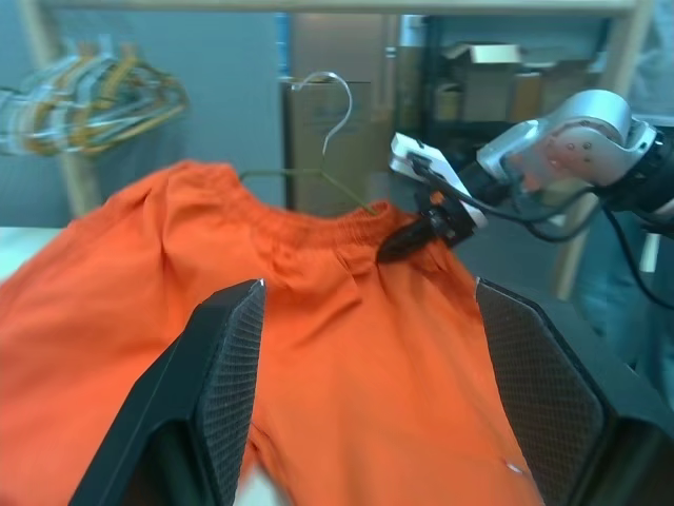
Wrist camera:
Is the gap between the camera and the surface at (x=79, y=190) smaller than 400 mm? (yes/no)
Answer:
No
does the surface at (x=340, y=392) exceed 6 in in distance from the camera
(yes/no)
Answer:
Yes
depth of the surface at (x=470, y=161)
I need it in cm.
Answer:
Around 39.8 cm
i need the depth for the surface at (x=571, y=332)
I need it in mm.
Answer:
Around 72 mm
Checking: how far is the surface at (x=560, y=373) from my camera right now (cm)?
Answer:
Around 6.8 cm
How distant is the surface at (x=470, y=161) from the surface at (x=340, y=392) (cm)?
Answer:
Around 24.3 cm
